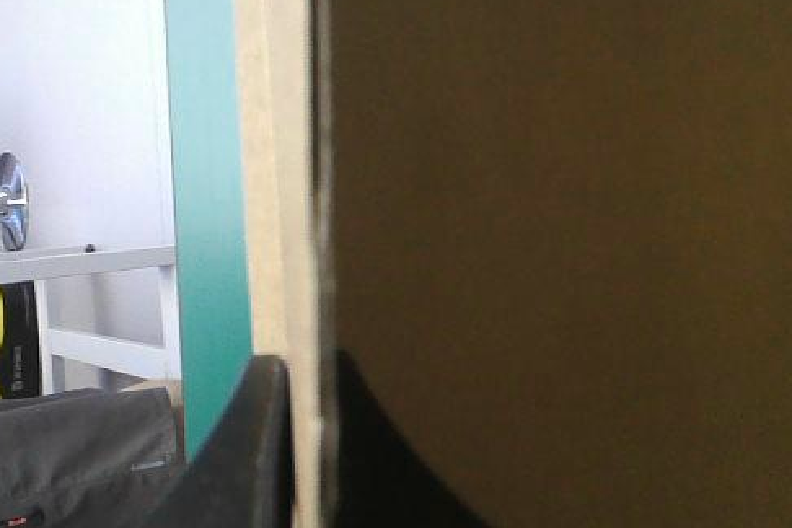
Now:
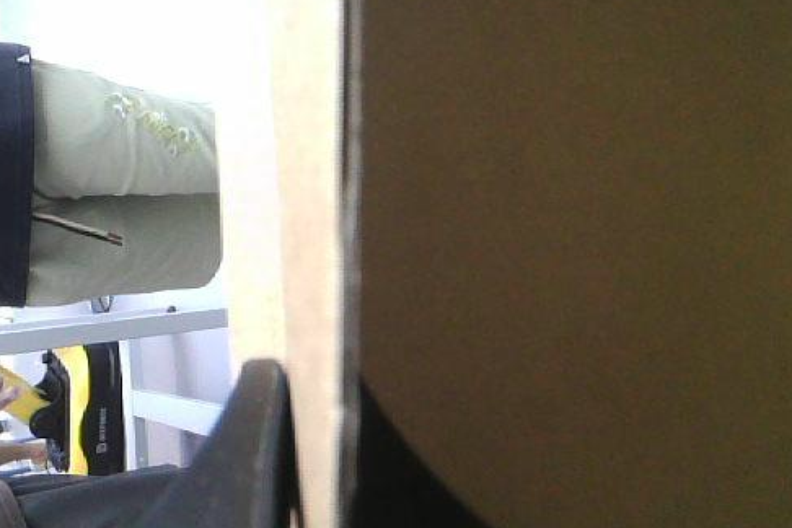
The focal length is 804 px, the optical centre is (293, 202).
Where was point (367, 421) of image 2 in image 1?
on the gripper
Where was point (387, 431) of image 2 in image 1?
on the gripper
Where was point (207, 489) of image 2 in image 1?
on the gripper
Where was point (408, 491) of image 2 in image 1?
on the gripper
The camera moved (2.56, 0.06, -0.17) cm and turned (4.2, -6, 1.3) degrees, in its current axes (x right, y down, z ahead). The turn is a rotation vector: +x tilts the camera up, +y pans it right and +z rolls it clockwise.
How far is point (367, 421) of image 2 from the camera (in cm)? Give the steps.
In image 1: it moves with the camera, so can't triangulate
Depth ≈ 9.5 cm
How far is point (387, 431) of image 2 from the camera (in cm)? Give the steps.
In image 1: it moves with the camera, so can't triangulate
Depth ≈ 9.2 cm
